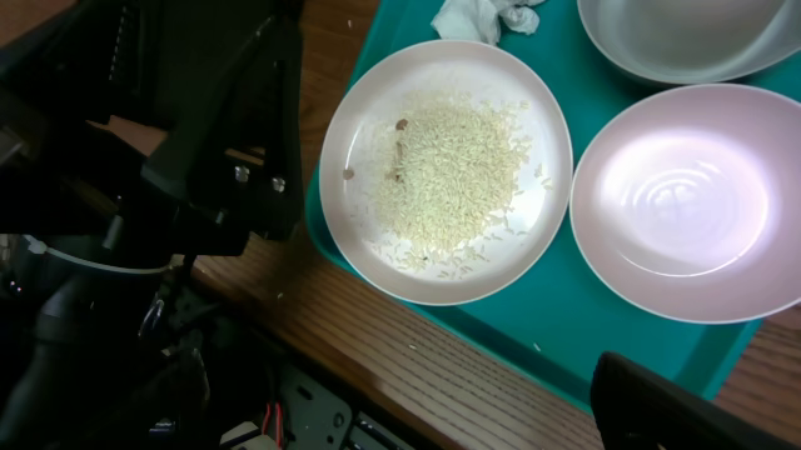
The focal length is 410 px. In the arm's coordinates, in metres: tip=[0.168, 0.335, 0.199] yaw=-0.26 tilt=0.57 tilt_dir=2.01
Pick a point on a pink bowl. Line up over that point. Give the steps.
Pink bowl: at (681, 199)
Spot straight below the gripper: (507, 276)
Gap right in the image ≈ 0.099 m
Gap up in the image ≈ 0.050 m
Image right, in the arm's axes = (cos(yaw), sin(yaw)) = (cos(-0.26), sin(-0.26)) = (0.966, -0.257)
Image up, in the arm's axes = (-sin(yaw), cos(yaw)) = (0.257, 0.966)
Move = gap right · image right + gap up · image up = 0.099 · (0.966, -0.257) + 0.050 · (0.257, 0.966) = (0.108, 0.023) m
Target = tip + move = (0.168, 0.335) + (0.108, 0.023) = (0.276, 0.358) m
Length of the move = √(0.108² + 0.023²) = 0.110 m
Lined up to begin with (within 0.02 m)? 0.110 ≥ 0.02, so no
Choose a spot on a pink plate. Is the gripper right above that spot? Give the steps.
Pink plate: at (357, 219)
Spot straight below the gripper: (507, 276)
Gap right in the image ≈ -0.120 m
Gap up in the image ≈ 0.038 m
Image right, in the arm's axes = (cos(yaw), sin(yaw)) = (cos(-0.26), sin(-0.26)) = (0.966, -0.257)
Image up, in the arm's axes = (-sin(yaw), cos(yaw)) = (0.257, 0.966)
Move = gap right · image right + gap up · image up = -0.120 · (0.966, -0.257) + 0.038 · (0.257, 0.966) = (-0.106, 0.068) m
Target = tip + move = (0.168, 0.335) + (-0.106, 0.068) = (0.062, 0.403) m
Length of the move = √((-0.106)² + 0.068²) = 0.126 m
Lined up (within 0.02 m)? 0.126 ≥ 0.02, so no
